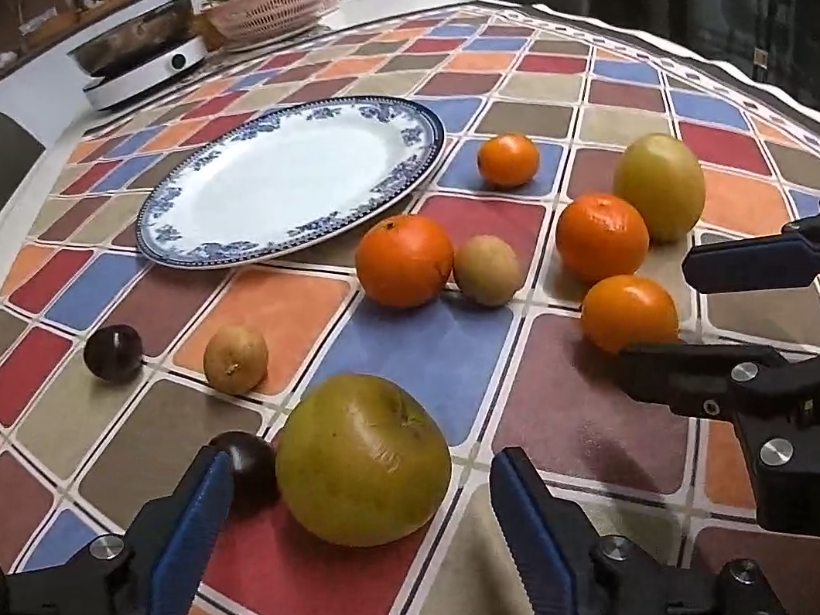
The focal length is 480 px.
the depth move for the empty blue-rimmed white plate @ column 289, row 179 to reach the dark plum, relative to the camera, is closer
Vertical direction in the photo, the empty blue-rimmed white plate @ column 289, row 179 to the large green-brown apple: down.
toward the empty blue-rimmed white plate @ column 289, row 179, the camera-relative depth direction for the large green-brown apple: farther
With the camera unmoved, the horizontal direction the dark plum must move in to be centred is right.
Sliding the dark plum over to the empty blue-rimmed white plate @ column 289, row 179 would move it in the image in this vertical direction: up.
